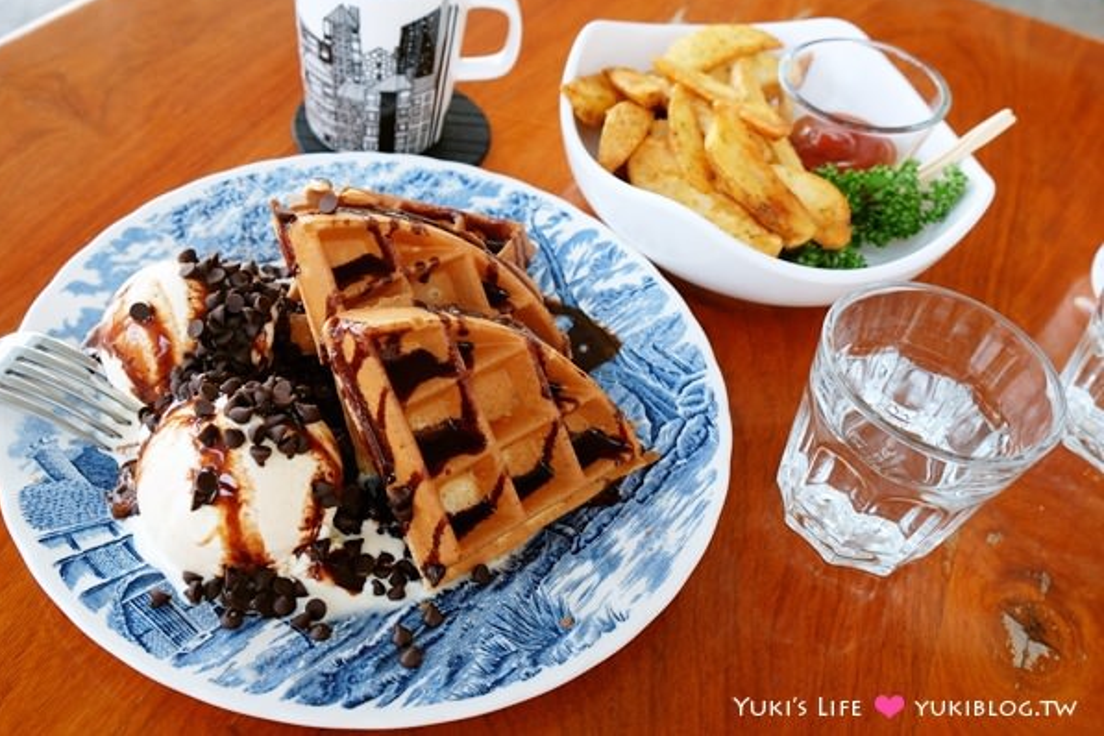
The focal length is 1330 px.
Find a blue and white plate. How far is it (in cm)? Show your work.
Pixel: (479, 625)
Endpoints: (2, 498), (723, 465)
Apparent span = √((723 − 2)² + (498 − 465)²) = 722 px
True span ≈ 23.9 cm
Depth = focal length × true span ÷ apparent span = 1330 × 23.9 ÷ 722 = 44.0 cm
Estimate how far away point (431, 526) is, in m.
0.434
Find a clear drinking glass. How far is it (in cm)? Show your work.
Pixel: (914, 424)
Endpoints: (810, 542), (1003, 317)
Apparent span = √((1003 − 810)² + (542 − 317)²) = 296 px
True span ≈ 10.6 cm
Depth = focal length × true span ÷ apparent span = 1330 × 10.6 ÷ 296 = 47.6 cm
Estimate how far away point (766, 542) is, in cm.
47.2
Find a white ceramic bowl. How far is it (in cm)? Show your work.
Pixel: (703, 237)
Endpoints: (559, 119), (940, 256)
Apparent span = √((940 − 559)² + (256 − 119)²) = 405 px
True span ≈ 16.3 cm
Depth = focal length × true span ÷ apparent span = 1330 × 16.3 ÷ 405 = 53.5 cm
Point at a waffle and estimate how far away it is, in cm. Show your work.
Pixel: (474, 429)
Endpoints: (322, 337), (588, 500)
Apparent span = √((588 − 322)² + (500 − 337)²) = 312 px
True span ≈ 10.6 cm
Depth = focal length × true span ÷ apparent span = 1330 × 10.6 ÷ 312 = 45.2 cm
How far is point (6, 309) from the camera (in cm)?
51.5
